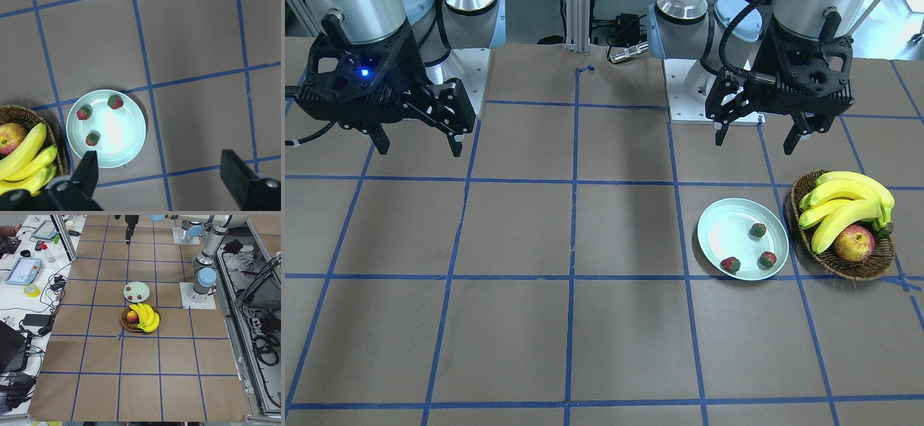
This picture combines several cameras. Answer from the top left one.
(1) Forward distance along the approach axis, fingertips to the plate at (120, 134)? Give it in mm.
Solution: Roughly 350 mm.
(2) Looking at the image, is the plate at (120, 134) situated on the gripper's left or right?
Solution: Left.
